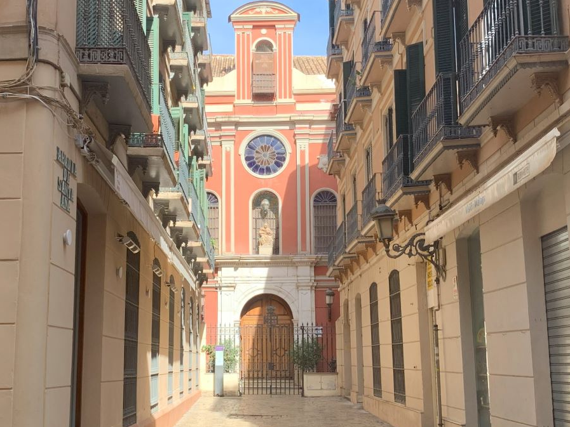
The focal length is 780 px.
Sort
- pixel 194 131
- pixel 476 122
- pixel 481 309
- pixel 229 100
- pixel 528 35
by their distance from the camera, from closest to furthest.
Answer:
pixel 528 35
pixel 476 122
pixel 481 309
pixel 194 131
pixel 229 100

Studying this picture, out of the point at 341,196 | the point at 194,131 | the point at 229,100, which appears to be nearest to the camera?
the point at 194,131

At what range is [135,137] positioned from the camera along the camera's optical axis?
37.1 feet

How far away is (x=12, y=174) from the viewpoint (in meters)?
7.07

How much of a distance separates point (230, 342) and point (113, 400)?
70.4ft

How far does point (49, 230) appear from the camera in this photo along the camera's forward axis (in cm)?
709

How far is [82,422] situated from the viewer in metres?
9.34

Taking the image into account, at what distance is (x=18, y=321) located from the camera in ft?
22.3

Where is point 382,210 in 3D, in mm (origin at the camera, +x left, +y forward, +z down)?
(-1437, 11493, -47)

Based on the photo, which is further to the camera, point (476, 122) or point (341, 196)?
point (341, 196)

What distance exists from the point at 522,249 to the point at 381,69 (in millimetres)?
8652

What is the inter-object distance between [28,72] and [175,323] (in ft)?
43.1

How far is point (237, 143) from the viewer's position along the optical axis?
3642cm

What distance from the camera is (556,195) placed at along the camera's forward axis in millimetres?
8063

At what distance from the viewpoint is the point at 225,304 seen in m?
34.1

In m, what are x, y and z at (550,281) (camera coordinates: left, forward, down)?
(-2.86, 8.39, 0.73)

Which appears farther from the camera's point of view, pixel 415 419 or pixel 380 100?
pixel 380 100

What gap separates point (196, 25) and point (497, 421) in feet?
48.0

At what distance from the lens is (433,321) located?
44.0 ft

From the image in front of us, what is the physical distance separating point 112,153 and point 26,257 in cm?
294

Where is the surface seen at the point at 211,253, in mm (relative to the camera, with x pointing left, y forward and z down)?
(2707, 28818, 1470)

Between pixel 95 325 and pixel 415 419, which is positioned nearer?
pixel 95 325

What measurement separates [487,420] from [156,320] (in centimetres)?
692
